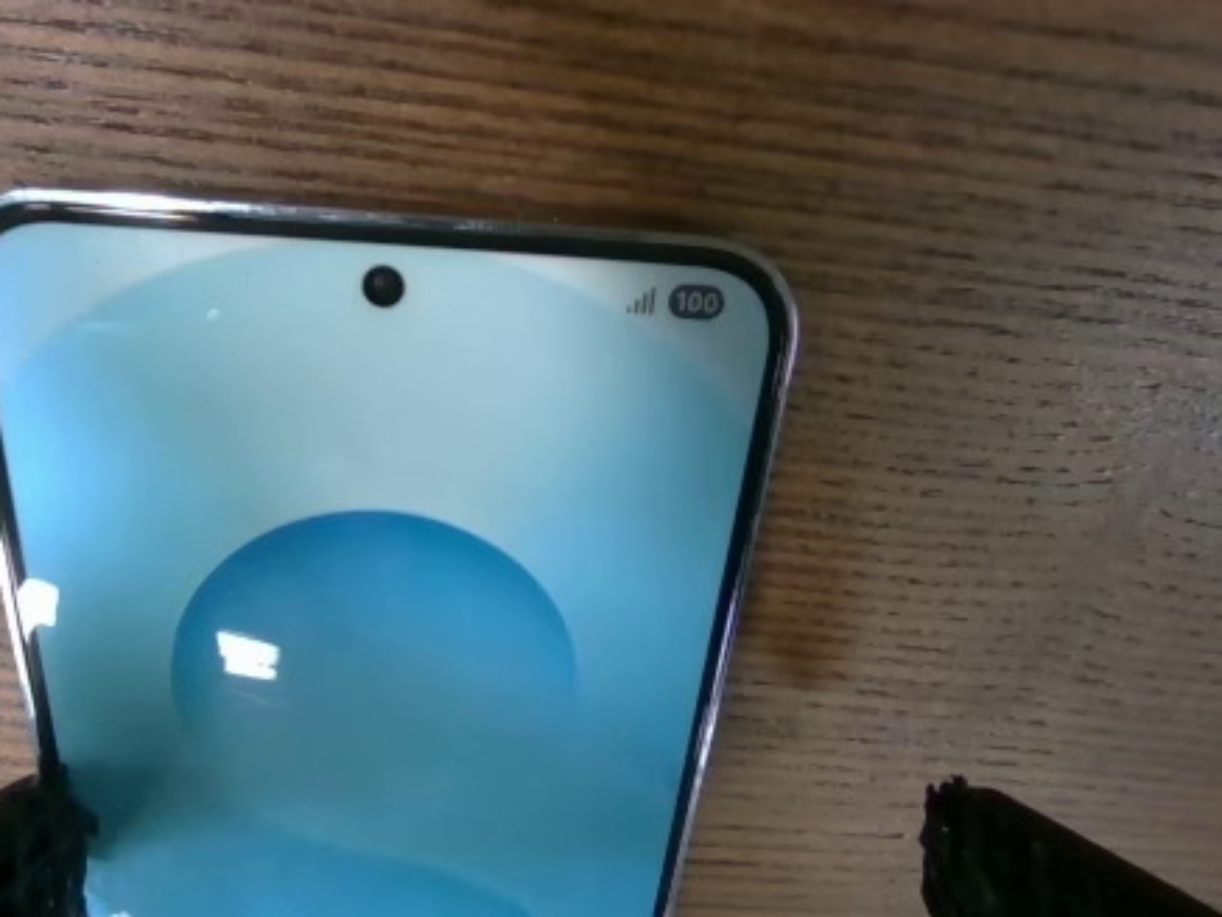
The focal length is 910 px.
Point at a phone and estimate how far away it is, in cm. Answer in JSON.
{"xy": [381, 437], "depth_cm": 8.6}
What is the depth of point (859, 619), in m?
0.10
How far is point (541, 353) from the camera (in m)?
0.08
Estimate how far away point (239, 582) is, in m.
0.09
